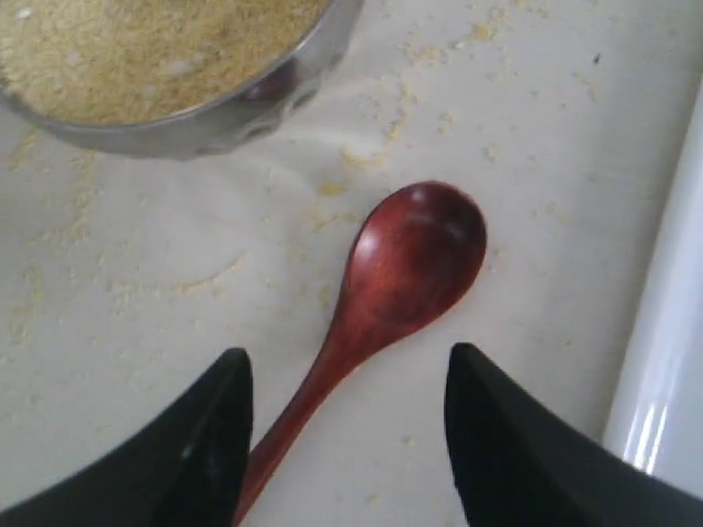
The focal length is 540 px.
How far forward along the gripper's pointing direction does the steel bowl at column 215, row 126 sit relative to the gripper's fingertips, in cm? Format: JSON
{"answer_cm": 6}
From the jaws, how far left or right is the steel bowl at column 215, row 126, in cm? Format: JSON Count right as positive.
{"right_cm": -4}
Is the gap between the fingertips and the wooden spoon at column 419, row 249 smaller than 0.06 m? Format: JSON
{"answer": false}
